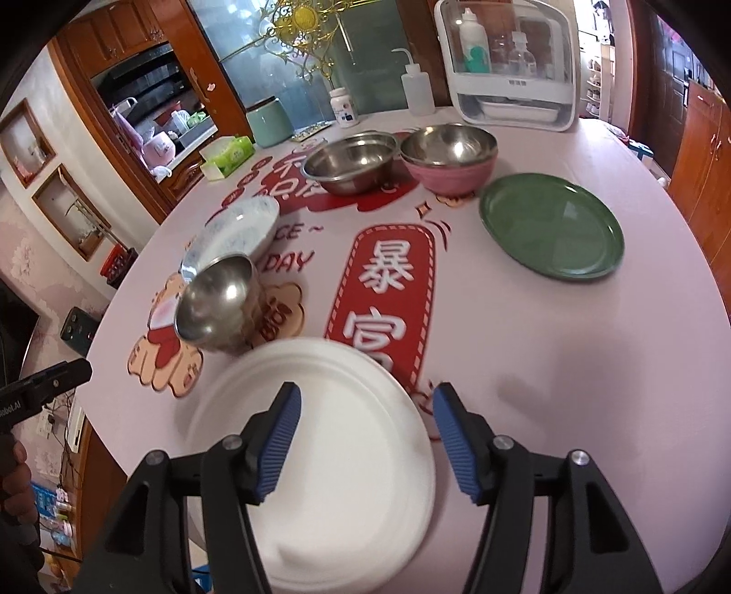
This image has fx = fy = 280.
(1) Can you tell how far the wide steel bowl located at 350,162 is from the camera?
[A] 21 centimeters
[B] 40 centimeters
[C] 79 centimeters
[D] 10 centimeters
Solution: B
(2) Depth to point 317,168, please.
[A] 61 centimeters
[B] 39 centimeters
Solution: B
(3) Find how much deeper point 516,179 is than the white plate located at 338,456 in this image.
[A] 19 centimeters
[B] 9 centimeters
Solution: B
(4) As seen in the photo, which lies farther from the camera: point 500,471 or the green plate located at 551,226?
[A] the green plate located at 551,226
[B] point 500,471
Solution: A
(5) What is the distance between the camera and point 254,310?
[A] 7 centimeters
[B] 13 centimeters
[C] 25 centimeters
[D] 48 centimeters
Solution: C
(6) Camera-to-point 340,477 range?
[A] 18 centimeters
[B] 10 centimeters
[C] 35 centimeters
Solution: A
